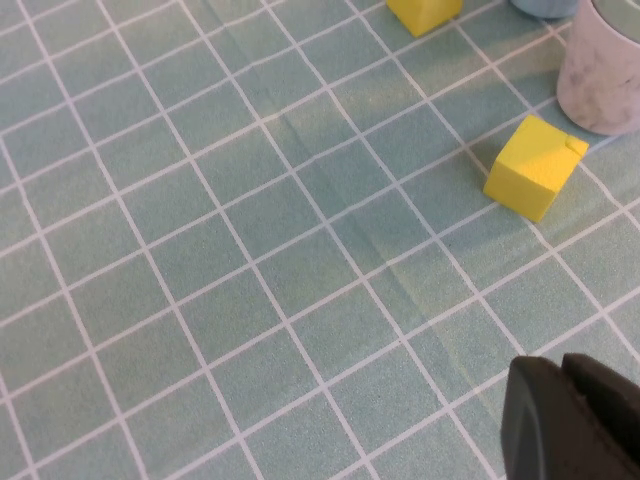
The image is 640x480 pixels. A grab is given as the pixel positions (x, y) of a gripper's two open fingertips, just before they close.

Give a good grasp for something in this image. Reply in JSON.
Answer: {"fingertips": [[481, 155], [576, 206]]}

